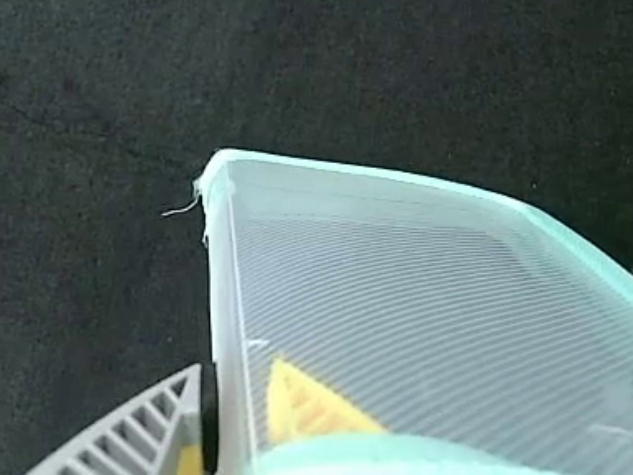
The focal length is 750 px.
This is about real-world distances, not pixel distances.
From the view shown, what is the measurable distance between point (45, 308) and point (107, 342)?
27mm

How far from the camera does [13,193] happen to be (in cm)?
28.1

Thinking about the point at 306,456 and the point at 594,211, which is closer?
the point at 306,456

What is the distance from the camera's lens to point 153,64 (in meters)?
0.294

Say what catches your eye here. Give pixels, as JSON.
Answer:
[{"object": "pouch", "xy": [444, 331]}]

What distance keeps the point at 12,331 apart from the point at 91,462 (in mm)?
191

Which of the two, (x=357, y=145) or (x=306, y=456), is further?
(x=357, y=145)

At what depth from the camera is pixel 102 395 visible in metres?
0.272

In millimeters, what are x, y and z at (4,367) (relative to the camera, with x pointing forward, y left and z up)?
(270, 117, -49)

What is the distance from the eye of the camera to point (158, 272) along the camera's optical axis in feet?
0.921

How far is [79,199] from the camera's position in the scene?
283mm

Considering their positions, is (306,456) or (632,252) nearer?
(306,456)

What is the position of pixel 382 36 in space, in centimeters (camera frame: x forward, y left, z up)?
(30.5, -2.6, 7.9)

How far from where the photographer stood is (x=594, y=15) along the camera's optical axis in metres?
0.315

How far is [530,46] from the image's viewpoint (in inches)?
12.21

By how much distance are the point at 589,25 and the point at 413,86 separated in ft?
0.245

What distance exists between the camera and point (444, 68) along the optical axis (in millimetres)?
306

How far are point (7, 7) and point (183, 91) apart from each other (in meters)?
0.077
